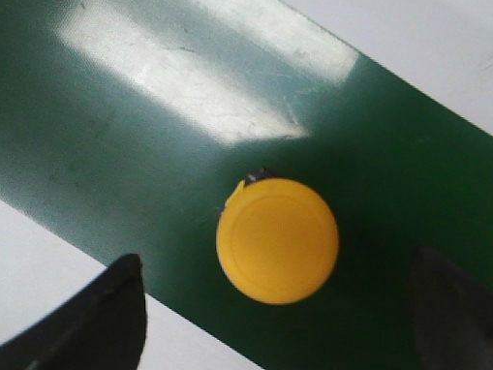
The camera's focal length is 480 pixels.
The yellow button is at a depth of 6 inches.
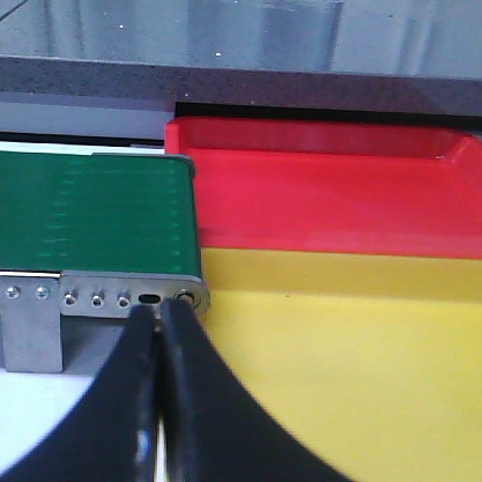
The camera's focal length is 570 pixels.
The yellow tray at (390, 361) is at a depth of 14 inches.
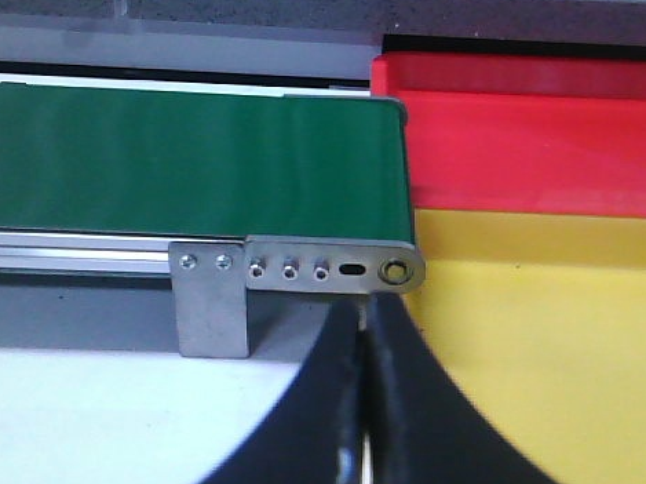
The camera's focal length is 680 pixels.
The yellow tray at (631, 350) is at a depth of 14 inches.
